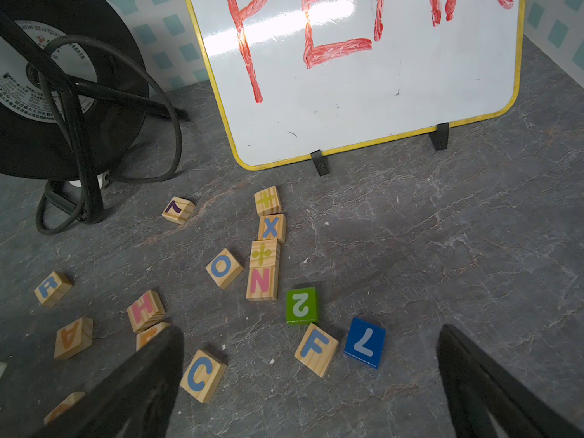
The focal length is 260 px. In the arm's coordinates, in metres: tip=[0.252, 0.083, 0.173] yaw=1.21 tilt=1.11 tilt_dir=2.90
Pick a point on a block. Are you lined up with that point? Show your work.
Block: pixel (204, 372)
Spot straight below the gripper: (354, 379)
Error right in the picture ≈ -0.136 m
Error up in the picture ≈ 0.004 m
Picture right, in the arm's axes = (cos(yaw), sin(yaw)) = (cos(1.21), sin(1.21)) = (0.353, 0.936)
Picture up, in the arm's axes = (-sin(yaw), cos(yaw)) = (-0.936, 0.353)
Move = error right × picture right + error up × picture up = -0.136 × (0.353, 0.936) + 0.004 × (-0.936, 0.353) = (-0.052, -0.126) m
Target = tip + move = (0.252, 0.083) + (-0.052, -0.126) = (0.200, -0.043) m
Distance to move = √((-0.052)² + (-0.126)²) = 0.136 m
Lined up (within 0.02 m)? 0.136 ≥ 0.02, so no
